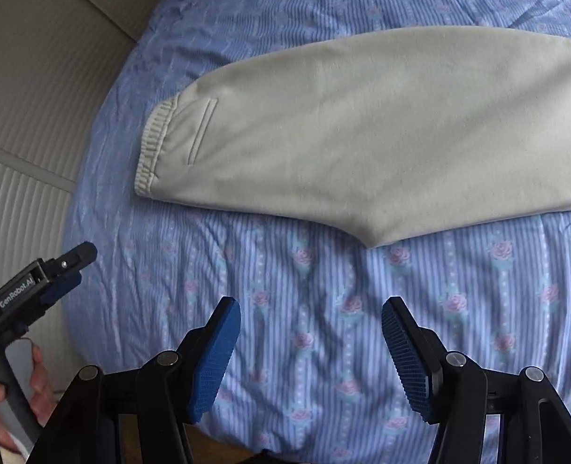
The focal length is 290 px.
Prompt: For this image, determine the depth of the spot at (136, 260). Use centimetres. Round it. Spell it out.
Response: Forty-two centimetres.

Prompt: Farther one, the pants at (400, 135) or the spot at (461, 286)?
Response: The pants at (400, 135).

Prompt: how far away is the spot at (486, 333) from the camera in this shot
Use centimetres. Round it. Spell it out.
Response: Twenty-one centimetres.

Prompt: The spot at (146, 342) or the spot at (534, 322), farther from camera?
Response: The spot at (146, 342).

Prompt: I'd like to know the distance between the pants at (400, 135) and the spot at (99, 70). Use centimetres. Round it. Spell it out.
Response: One hundred fifty-two centimetres.

